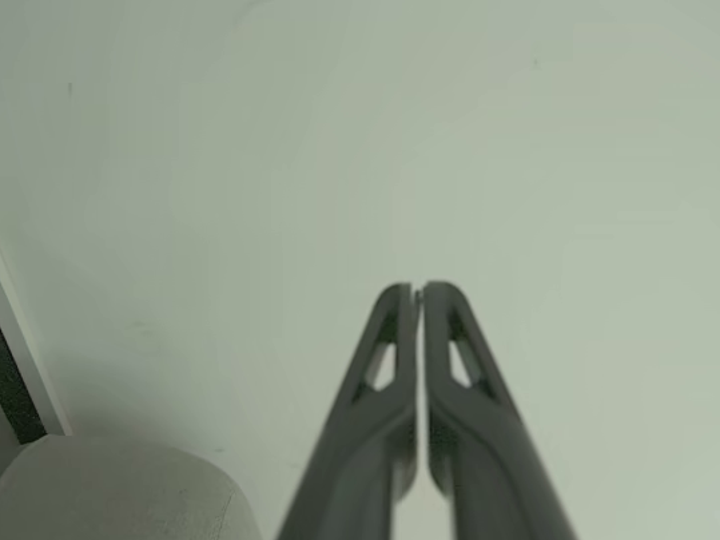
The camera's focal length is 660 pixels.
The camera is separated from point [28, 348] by 0.78 m.
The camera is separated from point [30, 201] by 0.67 m.
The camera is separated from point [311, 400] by 0.81 m.
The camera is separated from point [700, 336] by 0.72 m.
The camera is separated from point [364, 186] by 0.64 m.
